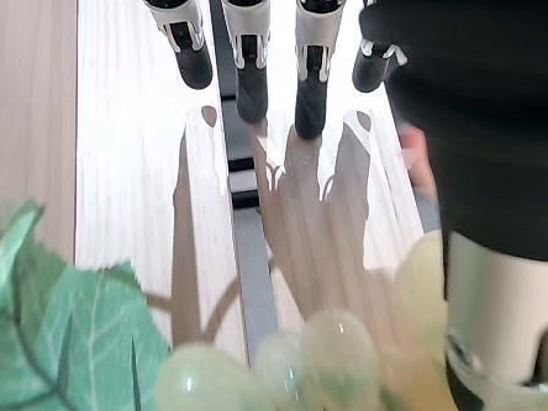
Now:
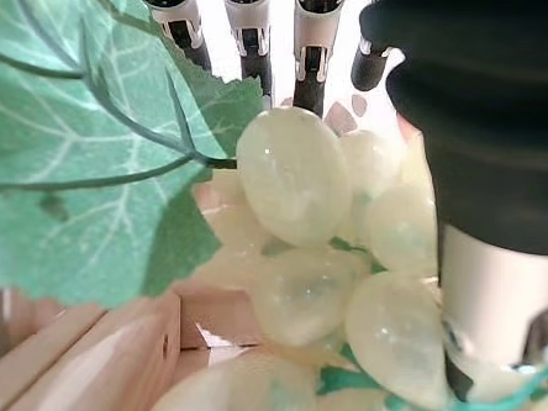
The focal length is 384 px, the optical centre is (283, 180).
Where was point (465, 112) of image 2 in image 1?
on the gripper
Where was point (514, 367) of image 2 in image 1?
on the gripper
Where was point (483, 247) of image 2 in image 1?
on the gripper
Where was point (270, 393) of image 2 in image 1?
out of view
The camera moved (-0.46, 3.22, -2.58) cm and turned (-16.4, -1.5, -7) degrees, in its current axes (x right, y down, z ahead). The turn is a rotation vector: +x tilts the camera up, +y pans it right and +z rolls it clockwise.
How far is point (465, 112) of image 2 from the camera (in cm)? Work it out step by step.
Match in image 1: it moves with the camera, so can't triangulate
Depth ≈ 5.5 cm
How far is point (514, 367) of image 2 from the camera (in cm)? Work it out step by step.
Match in image 1: it moves with the camera, so can't triangulate
Depth ≈ 7.3 cm
